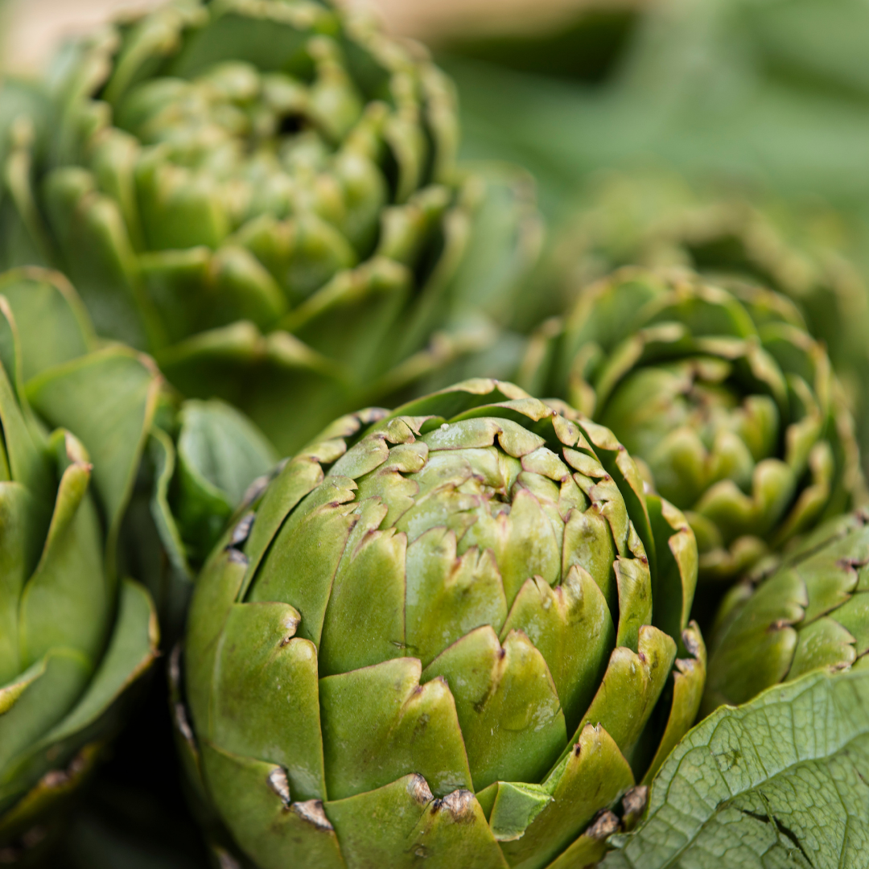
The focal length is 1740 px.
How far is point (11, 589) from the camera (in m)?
0.324
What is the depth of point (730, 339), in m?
0.388
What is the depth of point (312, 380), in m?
0.384
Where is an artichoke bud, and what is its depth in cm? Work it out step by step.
Position in the image: (709, 405)
Edge pixels: (582, 297), (838, 513)
Size in pixels = √((838 − 582)² + (513 − 297)²) = 335 px
Physical size ≈ 7.3 cm
Depth = focal length × physical size ÷ size in pixels = 1740 × 7.3 ÷ 335 = 37.9 cm
